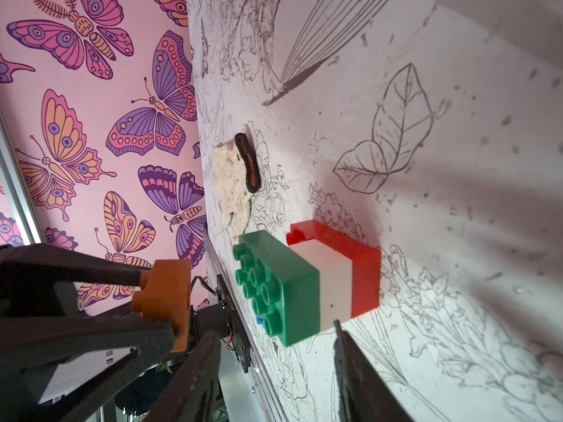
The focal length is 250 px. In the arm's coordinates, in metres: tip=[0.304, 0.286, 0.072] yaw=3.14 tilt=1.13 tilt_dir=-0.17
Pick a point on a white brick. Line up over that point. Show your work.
White brick: pixel (333, 264)
Spot straight below the gripper: (397, 298)
Gap right in the picture ≈ -0.014 m
Gap up in the picture ≈ 0.018 m
Picture right, in the arm's axes = (cos(yaw), sin(yaw)) = (cos(3.14), sin(3.14)) = (-1.000, 0.002)
Picture up, in the arm's axes = (-sin(yaw), cos(yaw)) = (-0.002, -1.000)
Move = gap right × picture right + gap up × picture up = -0.014 × (-1.000, 0.002) + 0.018 × (-0.002, -1.000) = (0.014, -0.018) m
Target = tip + move = (0.304, 0.286) + (0.014, -0.018) = (0.318, 0.268) m
Distance to move = √(0.014² + (-0.018)²) = 0.023 m
Lined up before the move (within 0.02 m)? 0.023 ≥ 0.02, so no
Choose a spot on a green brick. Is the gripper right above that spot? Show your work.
Green brick: pixel (277, 278)
Spot straight below the gripper: (397, 298)
Gap right in the picture ≈ -0.017 m
Gap up in the picture ≈ 0.016 m
Picture right, in the arm's axes = (cos(yaw), sin(yaw)) = (cos(3.14), sin(3.14)) = (-1.000, 0.002)
Picture up, in the arm's axes = (-sin(yaw), cos(yaw)) = (-0.002, -1.000)
Move = gap right × picture right + gap up × picture up = -0.017 × (-1.000, 0.002) + 0.016 × (-0.002, -1.000) = (0.017, -0.016) m
Target = tip + move = (0.304, 0.286) + (0.017, -0.016) = (0.321, 0.270) m
Distance to move = √(0.017² + (-0.016)²) = 0.023 m
Lined up (within 0.02 m)? 0.023 ≥ 0.02, so no
